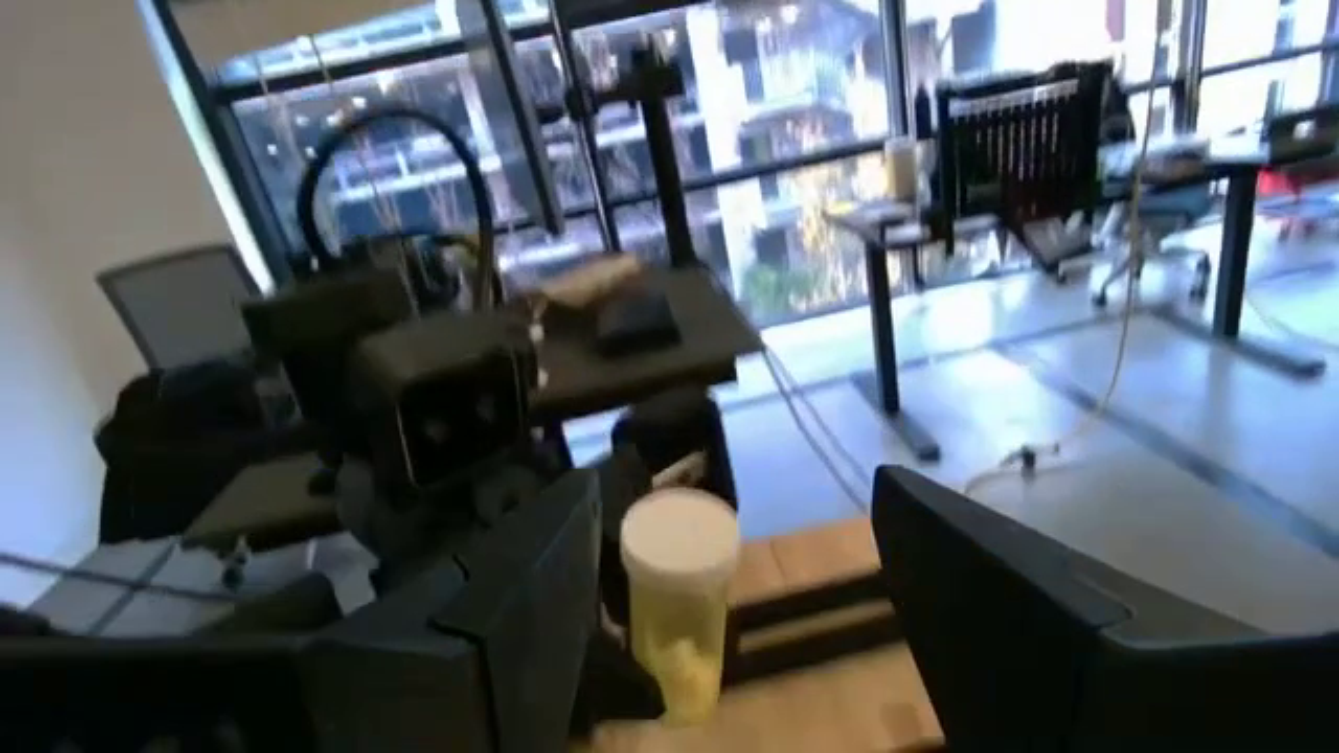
Input: The white cap at (681, 526): how wide, in m?
Output: I'd put it at 0.026m.
Input: please estimate depth for the white cap at (681, 526)
Answer in m.
Output: Roughly 0.154m from the viewpoint.
